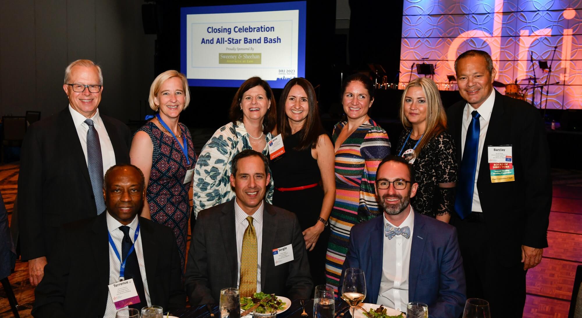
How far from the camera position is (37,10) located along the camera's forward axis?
1218 cm

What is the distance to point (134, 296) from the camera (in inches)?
83.6

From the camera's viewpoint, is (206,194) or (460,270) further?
(206,194)

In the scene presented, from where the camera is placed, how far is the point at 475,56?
9.14 ft

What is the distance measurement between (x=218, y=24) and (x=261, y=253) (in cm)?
983

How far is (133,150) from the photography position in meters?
2.74

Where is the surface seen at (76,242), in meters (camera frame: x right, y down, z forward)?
(-1.00, 0.39, 2.12)

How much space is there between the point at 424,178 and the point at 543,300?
84.8 inches

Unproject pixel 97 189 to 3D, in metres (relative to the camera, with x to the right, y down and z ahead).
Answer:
(-1.09, 0.17, 2.58)

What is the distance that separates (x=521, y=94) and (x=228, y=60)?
840 cm

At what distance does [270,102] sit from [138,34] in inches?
620

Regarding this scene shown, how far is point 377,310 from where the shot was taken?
166 cm

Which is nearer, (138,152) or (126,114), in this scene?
(138,152)

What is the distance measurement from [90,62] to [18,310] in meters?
2.18

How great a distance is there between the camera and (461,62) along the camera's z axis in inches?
111

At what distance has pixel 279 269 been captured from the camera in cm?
240

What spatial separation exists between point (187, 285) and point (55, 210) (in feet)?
2.84

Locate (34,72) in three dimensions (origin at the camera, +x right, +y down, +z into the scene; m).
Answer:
(-6.93, -2.33, 12.32)

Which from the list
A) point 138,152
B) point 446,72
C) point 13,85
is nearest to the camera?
point 138,152

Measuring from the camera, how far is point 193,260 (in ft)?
7.74

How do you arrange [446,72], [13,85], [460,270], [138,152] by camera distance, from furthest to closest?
[446,72]
[13,85]
[138,152]
[460,270]

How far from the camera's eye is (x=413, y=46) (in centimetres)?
1488

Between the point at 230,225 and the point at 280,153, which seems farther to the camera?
the point at 280,153
